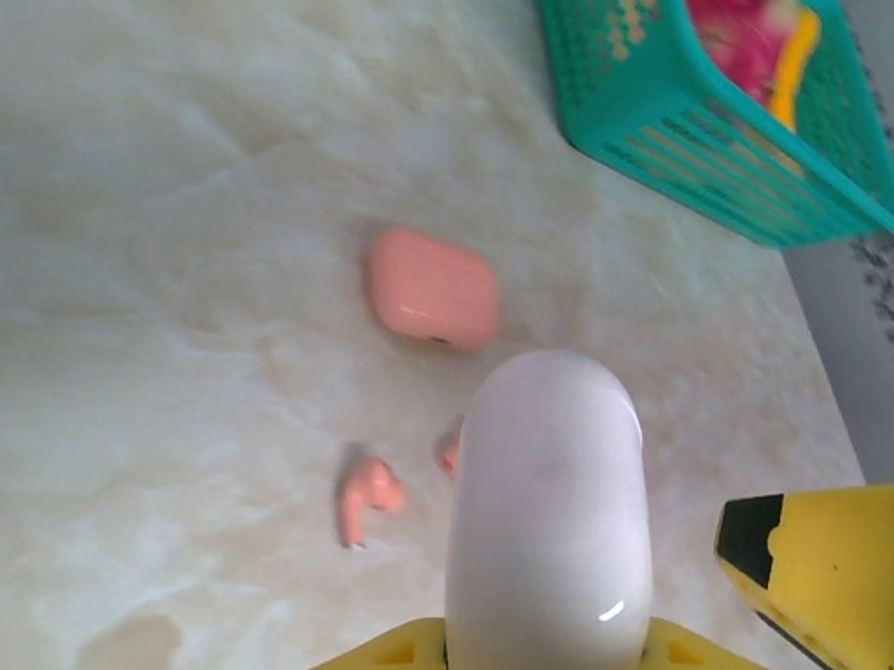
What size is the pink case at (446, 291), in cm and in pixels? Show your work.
Real size: about 5.7 cm
Edges: (368, 272), (497, 304)
Size in the image = sqrt((497 - 368)^2 + (304 - 272)^2) = 133 px
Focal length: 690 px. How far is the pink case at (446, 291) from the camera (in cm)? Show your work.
Distance from the camera = focal length * real size / size in the image = 690 * 5.7 / 133 = 29.6 cm
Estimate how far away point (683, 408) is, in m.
0.424
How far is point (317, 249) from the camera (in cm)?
26.6
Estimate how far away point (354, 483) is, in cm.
24.0
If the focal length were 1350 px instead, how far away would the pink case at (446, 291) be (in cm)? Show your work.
Distance from the camera = focal length * real size / size in the image = 1350 * 5.7 / 133 = 57.9 cm
